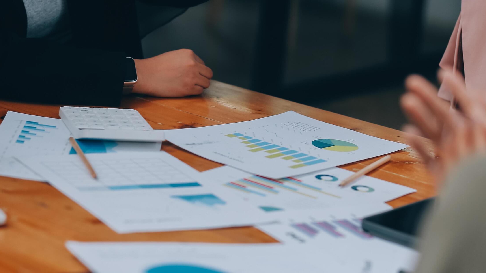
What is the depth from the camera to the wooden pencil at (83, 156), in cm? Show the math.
Opposite edges: (69, 137), (96, 179)
Physical size parallel to the image plane: about 6.6 cm
Size in pixels = sqrt((96 - 69)^2 + (179 - 137)^2) = 50 px
Focal length: about 1580 px
Depth = focal length * physical size / size in pixels = 1580 * 6.6 / 50 = 208.6 cm
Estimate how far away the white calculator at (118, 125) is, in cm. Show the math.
Opposite edges: (66, 127), (163, 131)
Physical size parallel to the image plane: about 13.4 cm
Size in pixels = sqrt((163 - 66)^2 + (131 - 127)^2) = 97 px
Depth = focal length * physical size / size in pixels = 1580 * 13.4 / 97 = 218.3 cm
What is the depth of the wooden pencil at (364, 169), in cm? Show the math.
Opposite edges: (339, 186), (390, 156)
Physical size parallel to the image plane: about 8.1 cm
Size in pixels = sqrt((390 - 339)^2 + (186 - 156)^2) = 59 px
Depth = focal length * physical size / size in pixels = 1580 * 8.1 / 59 = 216.9 cm
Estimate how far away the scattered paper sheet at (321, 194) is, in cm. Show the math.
Opposite edges: (223, 186), (414, 189)
Physical size parallel to the image plane: about 25.0 cm
Size in pixels = sqrt((414 - 223)^2 + (189 - 186)^2) = 191 px
Depth = focal length * physical size / size in pixels = 1580 * 25.0 / 191 = 206.8 cm
